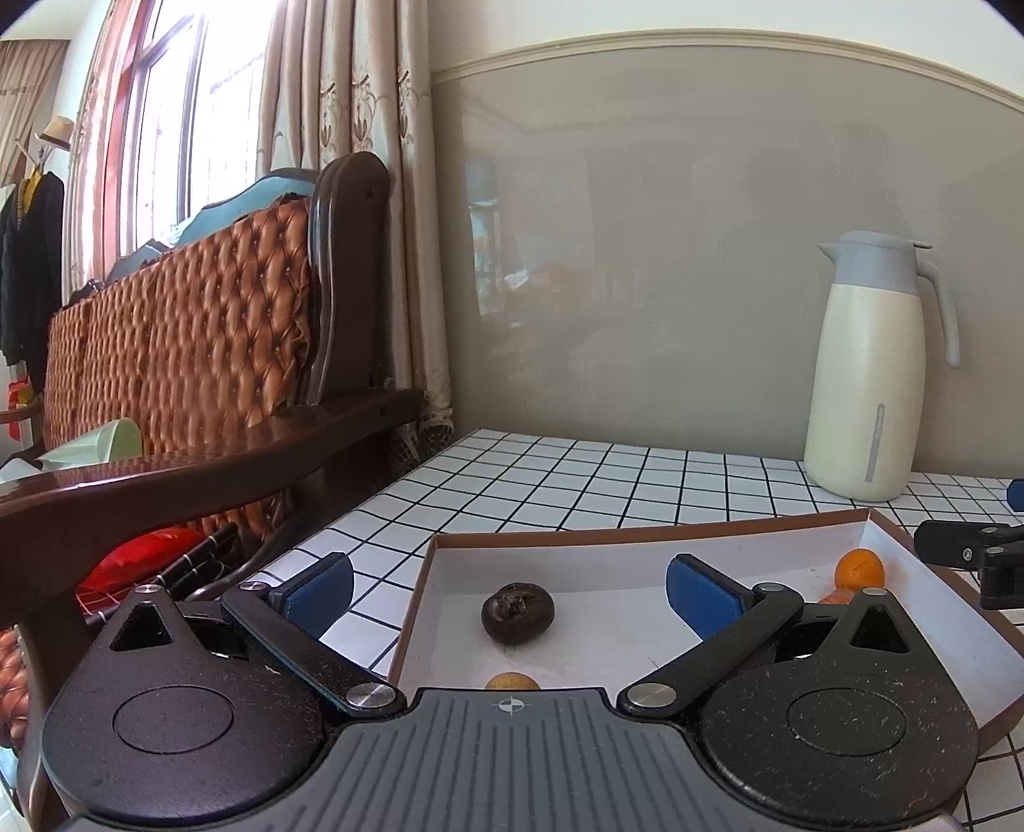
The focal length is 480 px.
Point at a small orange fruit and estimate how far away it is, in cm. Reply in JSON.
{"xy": [858, 570], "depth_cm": 24.3}
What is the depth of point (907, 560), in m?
0.243
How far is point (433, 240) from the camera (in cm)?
62.2
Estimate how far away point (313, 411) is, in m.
0.514
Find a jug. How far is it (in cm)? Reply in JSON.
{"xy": [869, 374], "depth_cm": 36.4}
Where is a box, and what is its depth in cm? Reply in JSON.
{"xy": [616, 628], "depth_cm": 26.7}
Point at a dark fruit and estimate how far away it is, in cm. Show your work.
Location: (517, 614)
Edge pixels: (484, 629), (551, 596)
Apparent size = sqrt((551 - 484)**2 + (629 - 596)**2) = 75 px
Physical size ~ 4.3 cm
Depth = focal length * physical size / apparent size = 480 * 4.3 / 75 = 27.5 cm
